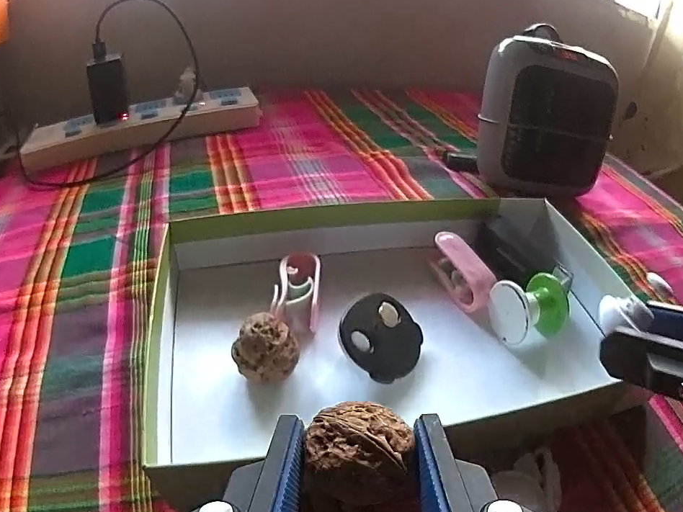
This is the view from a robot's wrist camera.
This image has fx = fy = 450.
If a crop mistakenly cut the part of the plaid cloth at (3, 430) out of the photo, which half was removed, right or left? left
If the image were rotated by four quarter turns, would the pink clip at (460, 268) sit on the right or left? right
